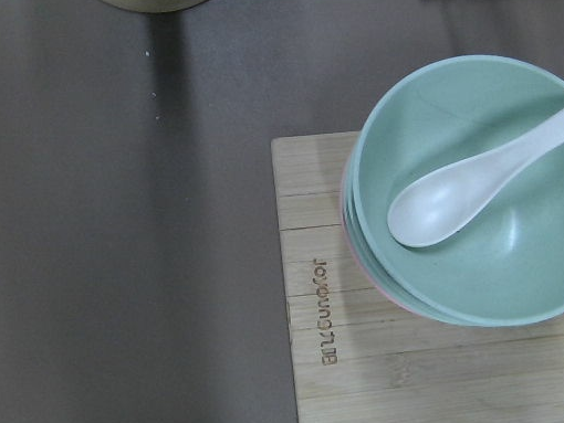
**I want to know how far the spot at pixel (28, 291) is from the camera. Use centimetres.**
Roughly 34.5cm from the viewpoint.

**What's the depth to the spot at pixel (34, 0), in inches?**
It's roughly 14.7in from the lens.

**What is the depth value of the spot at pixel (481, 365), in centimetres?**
The depth is 33.7cm.

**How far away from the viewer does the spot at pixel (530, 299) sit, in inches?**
9.8in from the camera.

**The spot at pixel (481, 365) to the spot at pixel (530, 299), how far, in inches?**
4.2in or so.

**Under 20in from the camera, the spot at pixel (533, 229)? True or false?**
true

